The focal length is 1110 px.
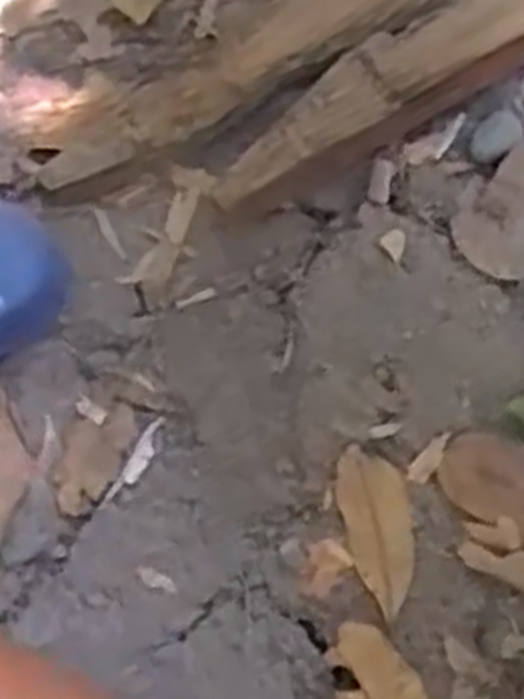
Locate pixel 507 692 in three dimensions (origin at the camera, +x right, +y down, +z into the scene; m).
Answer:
(0.127, 0.177, 0.564)

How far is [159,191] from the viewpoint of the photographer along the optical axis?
684mm

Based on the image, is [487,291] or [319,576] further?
[487,291]

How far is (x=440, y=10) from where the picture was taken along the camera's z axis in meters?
0.687

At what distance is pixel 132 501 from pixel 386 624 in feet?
0.503

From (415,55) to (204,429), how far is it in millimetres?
261

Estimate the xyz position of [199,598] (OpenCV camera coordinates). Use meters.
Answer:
(-0.033, 0.133, 0.596)

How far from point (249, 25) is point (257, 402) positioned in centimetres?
24.5

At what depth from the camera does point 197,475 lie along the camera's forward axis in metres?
0.623

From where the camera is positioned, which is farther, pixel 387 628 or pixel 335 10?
pixel 335 10

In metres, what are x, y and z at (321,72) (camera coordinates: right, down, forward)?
(0.037, -0.170, 0.683)

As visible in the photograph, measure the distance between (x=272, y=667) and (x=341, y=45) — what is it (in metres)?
0.376

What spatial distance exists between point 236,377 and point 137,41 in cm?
24.1

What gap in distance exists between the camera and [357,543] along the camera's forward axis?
1.968 ft

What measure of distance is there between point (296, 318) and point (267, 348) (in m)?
0.025

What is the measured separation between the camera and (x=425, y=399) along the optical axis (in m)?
0.629

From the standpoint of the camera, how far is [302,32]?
27.47 inches

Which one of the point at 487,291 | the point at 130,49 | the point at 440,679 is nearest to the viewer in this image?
the point at 440,679

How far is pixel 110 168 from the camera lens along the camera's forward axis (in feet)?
2.203

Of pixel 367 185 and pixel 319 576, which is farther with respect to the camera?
pixel 367 185

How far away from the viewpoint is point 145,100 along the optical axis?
69.2cm

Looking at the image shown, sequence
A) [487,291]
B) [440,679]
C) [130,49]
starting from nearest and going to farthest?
[440,679], [487,291], [130,49]

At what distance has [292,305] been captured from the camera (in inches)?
25.88
